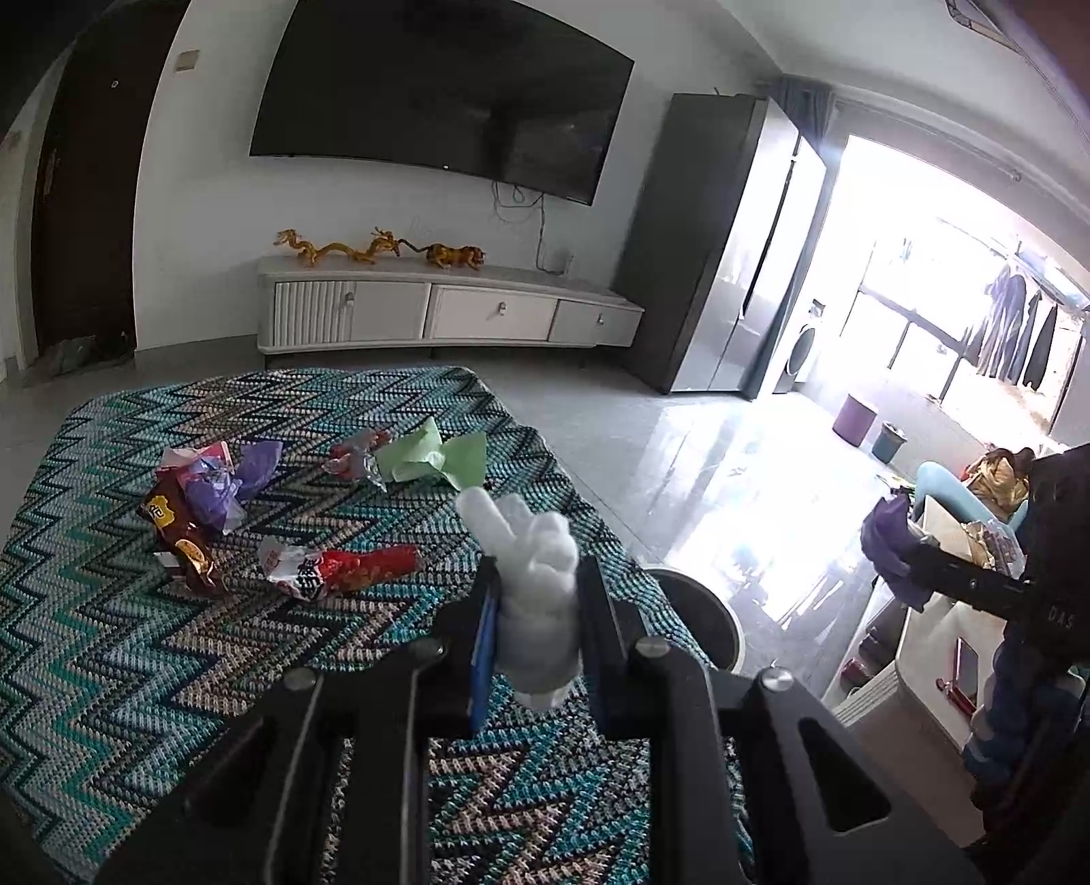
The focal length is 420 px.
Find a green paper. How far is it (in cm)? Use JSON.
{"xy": [414, 456], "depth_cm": 33.4}
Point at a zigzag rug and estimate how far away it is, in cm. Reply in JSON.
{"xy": [516, 800], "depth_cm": 16.7}
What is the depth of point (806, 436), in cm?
244.9
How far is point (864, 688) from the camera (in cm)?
48.0
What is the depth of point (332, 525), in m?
0.293
